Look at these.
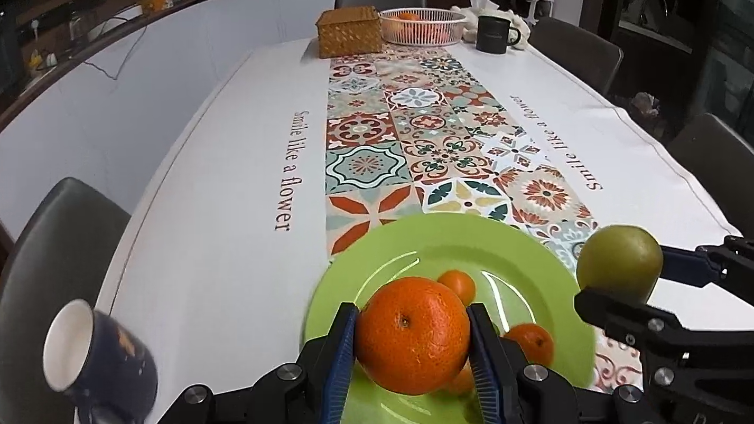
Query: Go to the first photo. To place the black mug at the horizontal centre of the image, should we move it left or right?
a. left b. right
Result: a. left
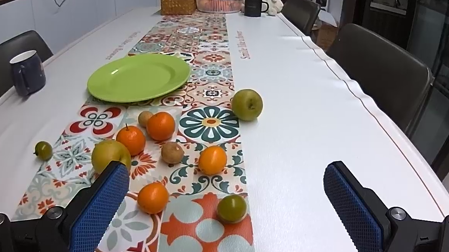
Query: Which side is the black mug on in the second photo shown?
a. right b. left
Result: b. left
